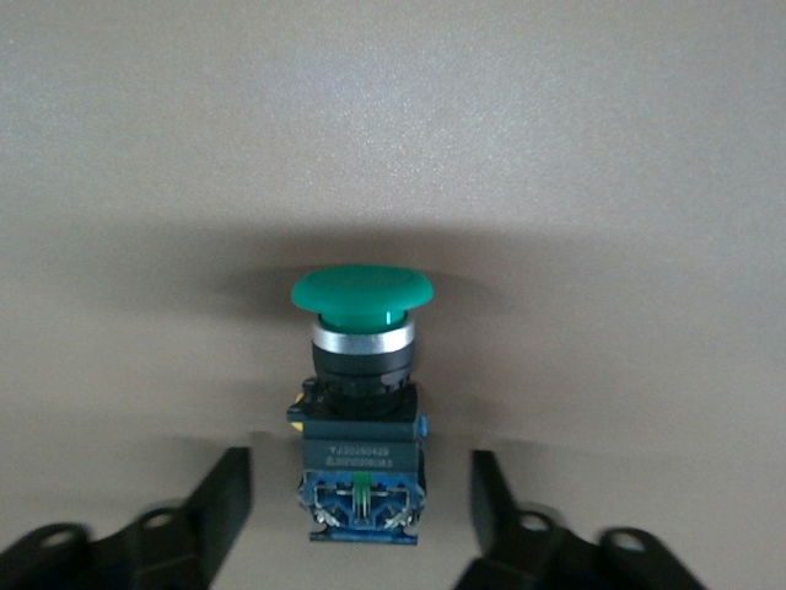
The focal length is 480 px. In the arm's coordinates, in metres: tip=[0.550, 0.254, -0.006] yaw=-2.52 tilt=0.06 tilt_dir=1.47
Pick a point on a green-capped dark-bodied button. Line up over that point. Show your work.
Green-capped dark-bodied button: at (359, 407)
Spot straight below the gripper: (364, 470)
Error right in the image ≈ 0.002 m
Error up in the image ≈ 0.033 m
Image right, in the arm's axes = (cos(yaw), sin(yaw)) = (cos(-2.52), sin(-2.52)) = (-0.813, -0.582)
Image up, in the arm's axes = (-sin(yaw), cos(yaw)) = (0.582, -0.813)
Move = error right × image right + error up × image up = 0.002 × (-0.813, -0.582) + 0.033 × (0.582, -0.813) = (0.018, -0.028) m
Goal = tip + move = (0.550, 0.254) + (0.018, -0.028) = (0.568, 0.226) m
Distance to move = √(0.018² + (-0.028)²) = 0.033 m
Already lined up (within 0.02 m)? 0.033 ≥ 0.02, so no
